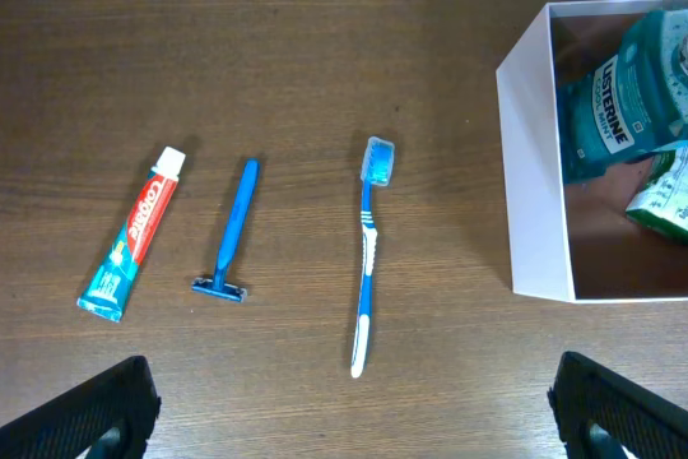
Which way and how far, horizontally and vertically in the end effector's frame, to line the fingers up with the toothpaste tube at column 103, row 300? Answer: It's 0.20 m to the left and 0.12 m down in the gripper's frame.
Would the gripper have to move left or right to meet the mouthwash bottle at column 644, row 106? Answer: Should be right.
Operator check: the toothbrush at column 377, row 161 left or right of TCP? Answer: Right.
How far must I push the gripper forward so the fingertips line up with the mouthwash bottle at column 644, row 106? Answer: 0.16 m or so.
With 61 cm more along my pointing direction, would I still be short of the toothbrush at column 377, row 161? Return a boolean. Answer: false
